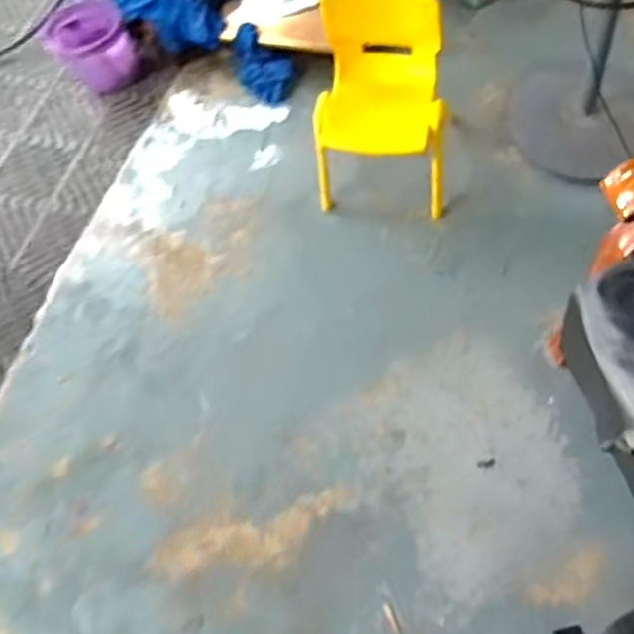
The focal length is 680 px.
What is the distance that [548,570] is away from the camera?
1.363 m

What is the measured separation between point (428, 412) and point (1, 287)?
1.016 meters

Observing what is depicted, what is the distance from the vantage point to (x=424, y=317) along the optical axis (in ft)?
5.416

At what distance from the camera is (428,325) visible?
1.646 m

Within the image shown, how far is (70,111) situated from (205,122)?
1.120ft

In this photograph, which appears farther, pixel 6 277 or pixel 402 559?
pixel 6 277

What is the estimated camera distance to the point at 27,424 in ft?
5.365

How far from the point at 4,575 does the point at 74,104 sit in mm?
1132

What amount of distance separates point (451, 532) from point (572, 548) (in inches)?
9.42

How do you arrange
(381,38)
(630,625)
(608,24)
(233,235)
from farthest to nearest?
(233,235)
(381,38)
(608,24)
(630,625)

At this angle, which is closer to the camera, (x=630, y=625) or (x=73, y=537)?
(x=630, y=625)

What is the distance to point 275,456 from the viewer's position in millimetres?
1576

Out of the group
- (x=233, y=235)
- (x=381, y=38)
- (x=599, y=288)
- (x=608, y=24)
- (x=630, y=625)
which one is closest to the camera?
(x=630, y=625)

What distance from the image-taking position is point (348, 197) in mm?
1819

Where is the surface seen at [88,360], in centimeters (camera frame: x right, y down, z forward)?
(-46.8, 7.2, 168.6)

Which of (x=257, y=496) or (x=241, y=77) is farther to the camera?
(x=241, y=77)

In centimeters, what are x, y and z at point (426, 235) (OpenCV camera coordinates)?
(28.2, -21.0, 169.8)

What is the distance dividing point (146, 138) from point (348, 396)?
0.900 metres

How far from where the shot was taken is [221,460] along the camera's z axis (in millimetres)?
1568

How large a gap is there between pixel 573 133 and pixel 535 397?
0.726 m

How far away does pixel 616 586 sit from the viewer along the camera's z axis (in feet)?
4.294

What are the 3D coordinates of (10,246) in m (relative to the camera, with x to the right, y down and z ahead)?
(-0.693, -0.192, 1.825)

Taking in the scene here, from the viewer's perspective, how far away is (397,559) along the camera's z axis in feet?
4.646
